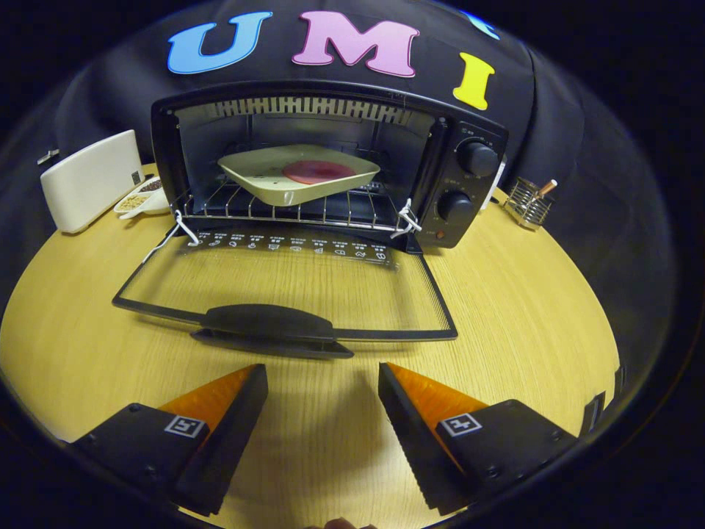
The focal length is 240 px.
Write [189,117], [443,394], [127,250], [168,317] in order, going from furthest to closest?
[127,250] → [189,117] → [168,317] → [443,394]

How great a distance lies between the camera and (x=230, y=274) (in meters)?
0.20

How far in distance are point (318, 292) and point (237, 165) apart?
0.610ft

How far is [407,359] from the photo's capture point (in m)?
0.18

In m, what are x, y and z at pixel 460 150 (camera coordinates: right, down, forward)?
(0.099, -0.116, 0.176)

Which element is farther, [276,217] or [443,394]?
[276,217]

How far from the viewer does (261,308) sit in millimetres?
138

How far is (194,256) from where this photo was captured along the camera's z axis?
21.3 cm

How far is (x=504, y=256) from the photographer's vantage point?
332 millimetres

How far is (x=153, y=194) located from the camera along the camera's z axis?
286 millimetres

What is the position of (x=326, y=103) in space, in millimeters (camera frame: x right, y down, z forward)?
(-18, -175, 178)

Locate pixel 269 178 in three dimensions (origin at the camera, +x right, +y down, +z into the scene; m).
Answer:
(-0.080, -0.100, 0.216)

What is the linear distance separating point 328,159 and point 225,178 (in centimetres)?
14.0

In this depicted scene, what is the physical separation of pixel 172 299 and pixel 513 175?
1.18m

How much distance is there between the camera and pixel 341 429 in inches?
4.88

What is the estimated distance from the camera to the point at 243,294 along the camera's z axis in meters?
0.19

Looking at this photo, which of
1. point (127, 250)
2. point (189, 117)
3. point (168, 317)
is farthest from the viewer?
point (127, 250)

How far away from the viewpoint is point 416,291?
0.23 meters

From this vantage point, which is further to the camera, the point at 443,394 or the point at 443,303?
the point at 443,303

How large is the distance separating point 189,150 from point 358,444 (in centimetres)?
33.3

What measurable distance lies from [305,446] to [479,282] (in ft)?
0.88

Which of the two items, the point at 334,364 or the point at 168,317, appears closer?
the point at 168,317

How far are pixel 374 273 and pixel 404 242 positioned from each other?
0.06 metres
